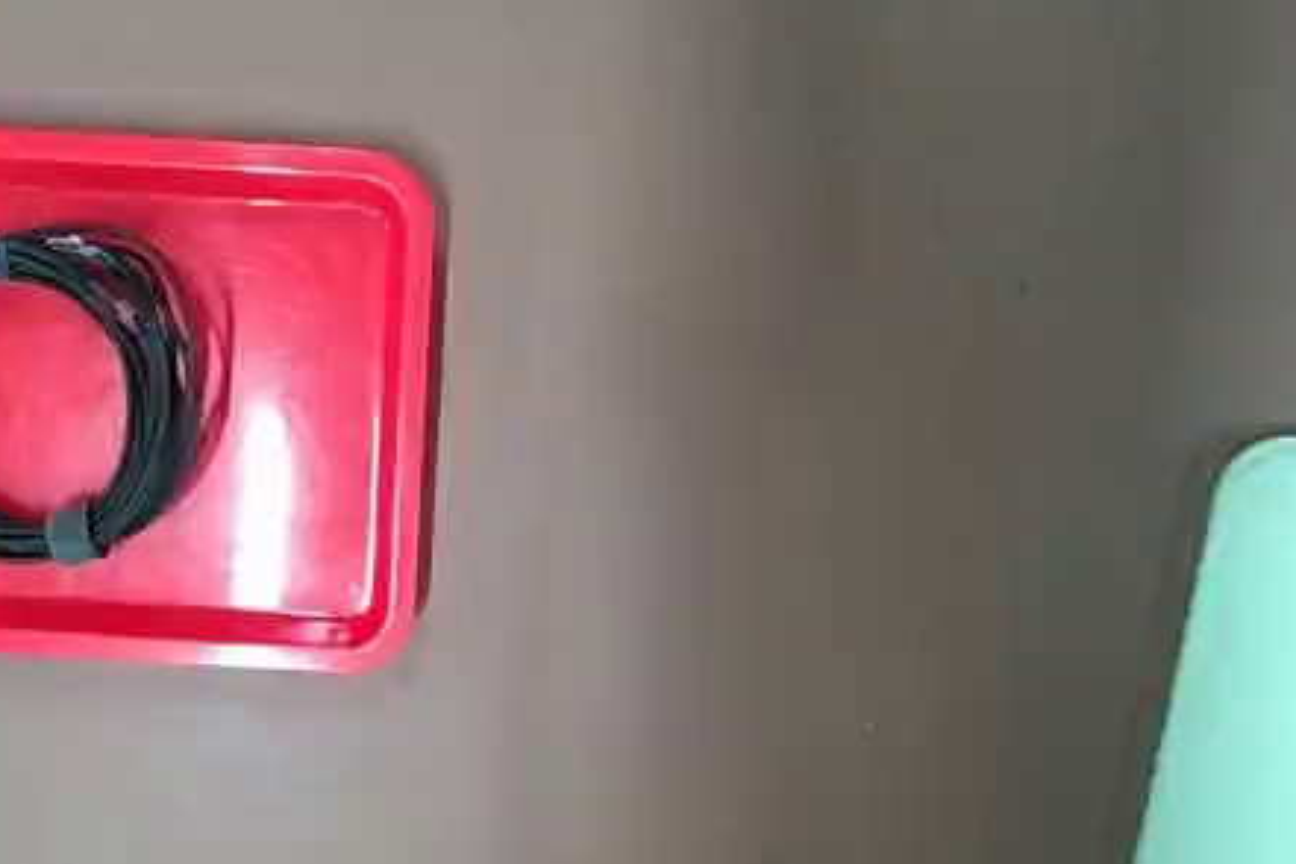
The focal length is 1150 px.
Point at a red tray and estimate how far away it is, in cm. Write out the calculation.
Location: (330, 398)
Edge pixels: (82, 656), (107, 133)
Apparent size = sqrt((107 - 82)^2 + (656 - 133)^2) = 524 px
Actual size: about 26.9 cm
Depth = focal length * actual size / apparent size = 1150 * 26.9 / 524 = 59.0 cm
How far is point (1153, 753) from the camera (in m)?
0.63
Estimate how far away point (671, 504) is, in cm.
61.2
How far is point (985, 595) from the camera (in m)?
0.62
